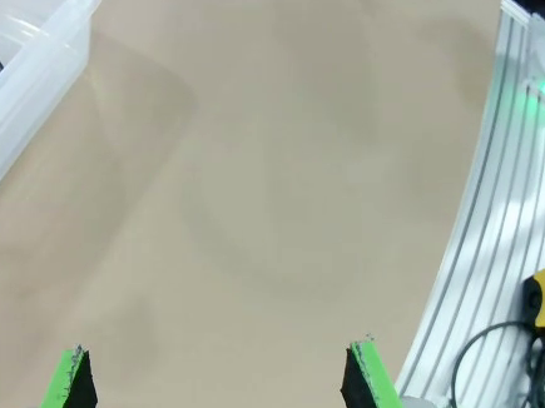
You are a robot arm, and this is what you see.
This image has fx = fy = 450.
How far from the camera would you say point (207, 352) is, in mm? 327
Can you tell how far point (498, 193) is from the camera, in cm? 63.7
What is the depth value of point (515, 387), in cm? 54.6
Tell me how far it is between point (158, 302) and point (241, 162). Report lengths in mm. 137
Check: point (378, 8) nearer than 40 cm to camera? nope
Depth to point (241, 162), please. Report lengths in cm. 38.5
